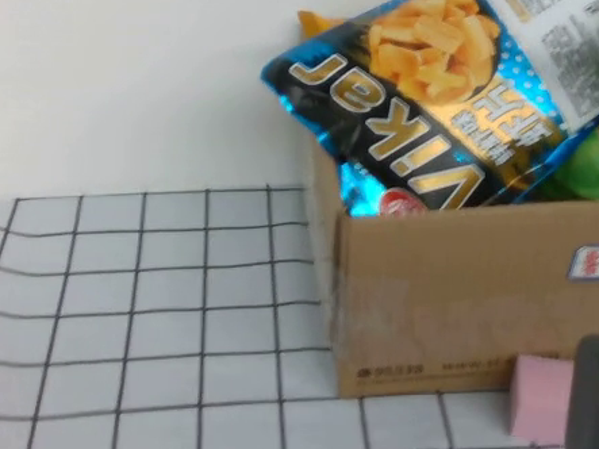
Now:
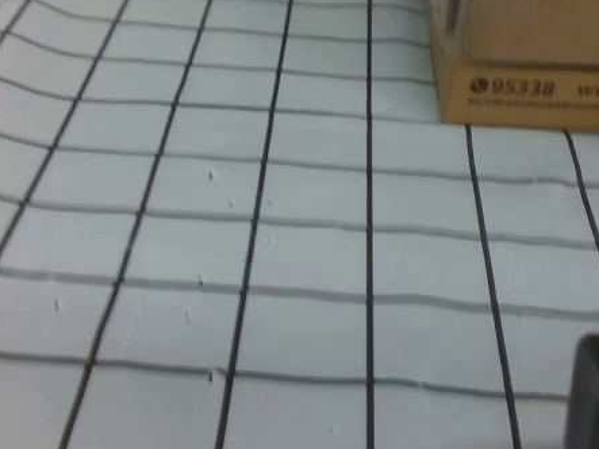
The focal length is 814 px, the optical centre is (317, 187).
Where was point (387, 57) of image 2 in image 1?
[291, 325]
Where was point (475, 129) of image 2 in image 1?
[367, 400]
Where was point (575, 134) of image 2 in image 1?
[446, 395]
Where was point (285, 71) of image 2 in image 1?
[208, 354]
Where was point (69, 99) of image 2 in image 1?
[28, 419]
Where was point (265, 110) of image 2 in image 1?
[194, 406]
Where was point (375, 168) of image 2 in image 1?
out of view
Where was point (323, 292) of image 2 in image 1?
out of view
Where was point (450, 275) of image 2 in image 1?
out of view
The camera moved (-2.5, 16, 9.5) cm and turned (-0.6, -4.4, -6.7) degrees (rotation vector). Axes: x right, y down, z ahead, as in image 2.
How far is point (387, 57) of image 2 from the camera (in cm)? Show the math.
Match in image 1: (291, 325)
Lens distortion: small
Corrected for the turn = (291, 325) rotated by (0.6, 4.4, 6.7) degrees = (338, 316)
Parallax in y = 316 - 57 = 259 px
Pixels from centre = 316 - 187 = 129 px
Depth = (focal length * move down - pixels from centre * move ahead) / parallax = (814 * 16 - 129 * 9.5) / 259 = (13024 - 1225.5) / 259 = 11798.5 / 259 = 45.6 cm
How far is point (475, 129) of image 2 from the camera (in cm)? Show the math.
Match in image 1: (367, 400)
Lens distortion: small
Corrected for the turn = (367, 400) rotated by (0.6, 4.4, 6.7) degrees = (405, 400)
Parallax in y = 400 - 129 = 271 px
Pixels from centre = 400 - 187 = 213 px
Depth = (focal length * move down - pixels from centre * move ahead) / parallax = (814 * 16 - 213 * 9.5) / 271 = (13024 - 2023.5) / 271 = 11000.5 / 271 = 40.6 cm
